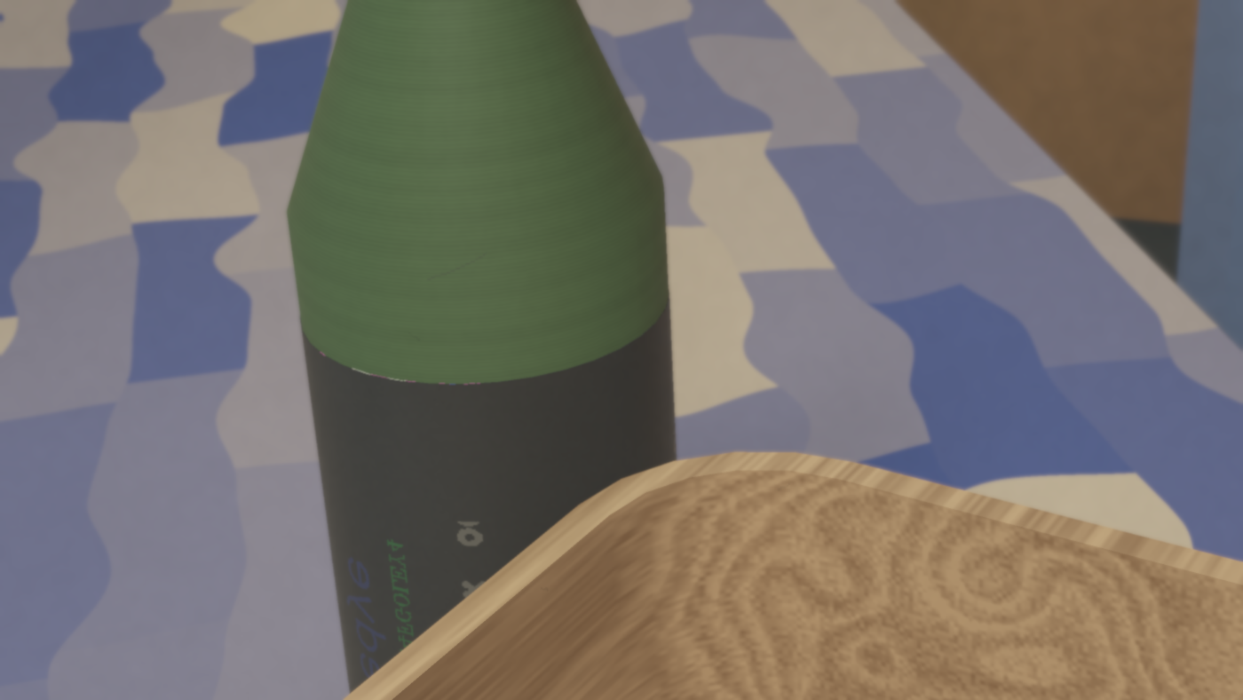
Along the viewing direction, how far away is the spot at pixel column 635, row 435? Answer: 27.3 centimeters
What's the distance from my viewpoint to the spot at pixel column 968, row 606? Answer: 24.0 centimeters
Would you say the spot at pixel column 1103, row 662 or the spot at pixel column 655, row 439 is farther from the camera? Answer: the spot at pixel column 655, row 439
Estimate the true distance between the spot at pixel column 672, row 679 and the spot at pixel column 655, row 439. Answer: 3.7 centimeters
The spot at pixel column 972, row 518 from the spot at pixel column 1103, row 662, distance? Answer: 2.2 centimeters
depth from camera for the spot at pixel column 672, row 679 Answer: 25.6 centimeters
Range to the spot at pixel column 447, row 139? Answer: 25.0 centimeters
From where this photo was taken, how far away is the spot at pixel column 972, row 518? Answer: 23.5 centimeters
